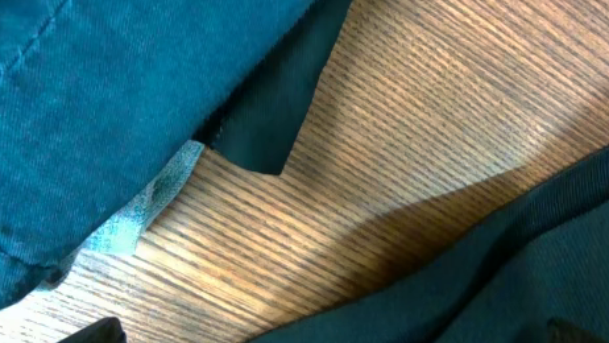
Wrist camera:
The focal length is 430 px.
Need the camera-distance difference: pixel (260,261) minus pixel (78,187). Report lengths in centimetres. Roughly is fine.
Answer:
5 cm
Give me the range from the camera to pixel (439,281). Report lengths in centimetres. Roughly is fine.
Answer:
13 cm
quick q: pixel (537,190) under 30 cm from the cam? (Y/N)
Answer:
Y
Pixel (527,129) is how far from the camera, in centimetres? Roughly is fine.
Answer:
13 cm
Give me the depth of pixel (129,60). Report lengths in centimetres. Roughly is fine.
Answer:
7 cm
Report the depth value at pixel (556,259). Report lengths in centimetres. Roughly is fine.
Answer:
12 cm
